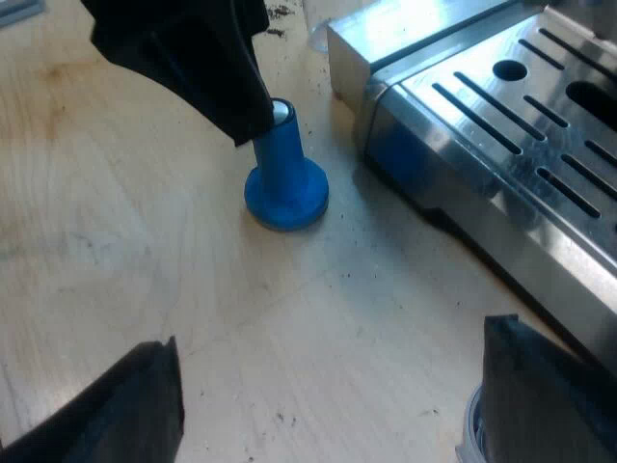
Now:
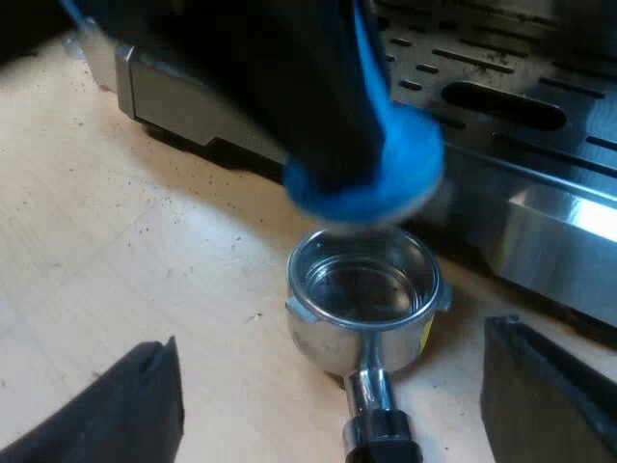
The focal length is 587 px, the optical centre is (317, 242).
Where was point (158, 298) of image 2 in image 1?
[345, 356]
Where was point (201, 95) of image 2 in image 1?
[438, 168]
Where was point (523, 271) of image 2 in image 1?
out of view
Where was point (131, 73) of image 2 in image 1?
[375, 114]
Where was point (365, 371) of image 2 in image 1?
out of view
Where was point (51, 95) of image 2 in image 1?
[289, 90]
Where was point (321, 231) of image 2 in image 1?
hidden
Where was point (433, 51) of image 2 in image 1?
out of view
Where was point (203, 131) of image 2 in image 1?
[429, 199]
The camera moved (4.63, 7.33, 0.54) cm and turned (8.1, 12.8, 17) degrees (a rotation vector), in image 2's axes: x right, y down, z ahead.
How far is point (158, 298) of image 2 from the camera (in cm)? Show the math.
Same point in image 1: (345, 356)
Lens distortion: small
With the camera's turn undone = (345, 356) rotated by (-8.1, -12.8, -17) degrees = (260, 451)
Parallax in y = 451 - 298 = 153 px
Pixels from centre = 451 - 242 = 209 px
Depth = (focal length * move down - pixels from centre * move ahead) / parallax = (587 * 7.33 - 209 * 0.54) / 153 = (4302.71 - 112.86) / 153 = 4189.85 / 153 = 27.4 cm
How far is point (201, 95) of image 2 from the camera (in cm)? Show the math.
Same point in image 1: (438, 168)
Lens distortion: small
With the camera's turn undone = (438, 168) rotated by (-8.1, -12.8, -17) degrees = (292, 239)
Parallax in y = 239 - 95 = 144 px
Pixels from centre = 239 - 242 = -3 px
Depth = (focal length * move down - pixels from centre * move ahead) / parallax = (587 * 7.33 - (-3) * 0.54) / 144 = (4302.71 - (-1.62)) / 144 = 4304.33 / 144 = 29.9 cm
